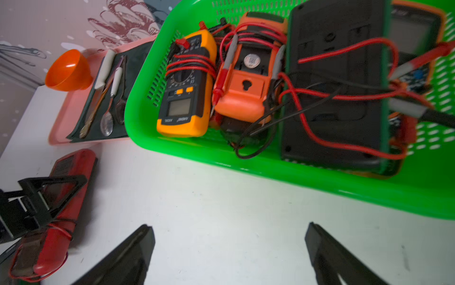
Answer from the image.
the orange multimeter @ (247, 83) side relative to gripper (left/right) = Right
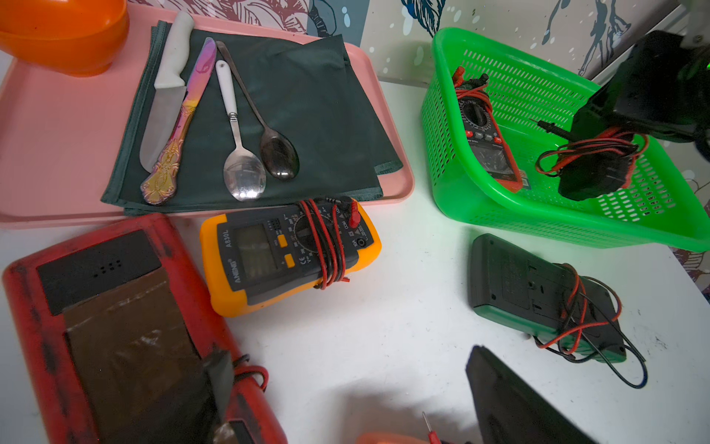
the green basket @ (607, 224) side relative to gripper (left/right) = Right
